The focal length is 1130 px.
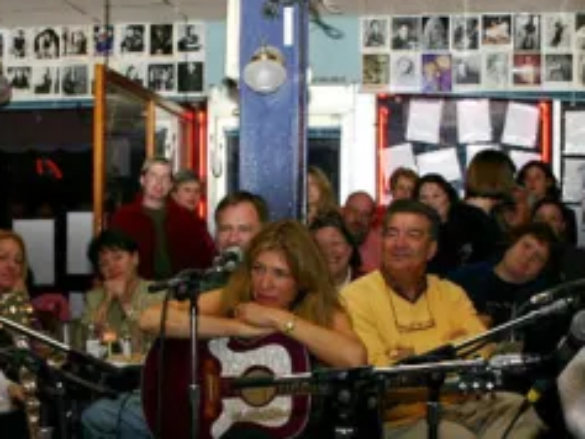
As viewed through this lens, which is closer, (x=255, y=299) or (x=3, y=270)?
(x=255, y=299)

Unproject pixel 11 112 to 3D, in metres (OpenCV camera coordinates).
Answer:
(-2.62, -0.99, 10.50)

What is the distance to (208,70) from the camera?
9997 millimetres

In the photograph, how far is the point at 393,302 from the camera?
173 inches

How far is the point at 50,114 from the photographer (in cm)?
1051

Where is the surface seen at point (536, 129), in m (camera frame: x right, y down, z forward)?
(2.03, -0.74, 9.70)

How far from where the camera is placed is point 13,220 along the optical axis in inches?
408

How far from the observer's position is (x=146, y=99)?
7970 millimetres

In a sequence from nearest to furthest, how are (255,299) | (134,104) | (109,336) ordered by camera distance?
(255,299) < (109,336) < (134,104)

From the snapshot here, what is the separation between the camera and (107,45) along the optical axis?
1008 cm

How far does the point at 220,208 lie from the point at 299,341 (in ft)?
3.56

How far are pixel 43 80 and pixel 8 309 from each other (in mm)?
5846

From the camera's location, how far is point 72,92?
10.3 meters

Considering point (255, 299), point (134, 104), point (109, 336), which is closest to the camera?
point (255, 299)

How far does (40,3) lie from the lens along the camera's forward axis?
30.3 ft

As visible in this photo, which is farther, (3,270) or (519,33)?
(519,33)

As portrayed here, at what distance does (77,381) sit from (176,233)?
3.71m

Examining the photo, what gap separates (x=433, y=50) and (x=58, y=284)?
382 centimetres

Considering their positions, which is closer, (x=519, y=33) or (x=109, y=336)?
(x=109, y=336)

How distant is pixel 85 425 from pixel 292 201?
60.8 inches

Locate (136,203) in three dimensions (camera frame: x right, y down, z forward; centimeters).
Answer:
(-88, -9, 640)

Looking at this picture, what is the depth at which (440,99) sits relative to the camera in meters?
9.71

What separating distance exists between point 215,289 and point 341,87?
18.9ft
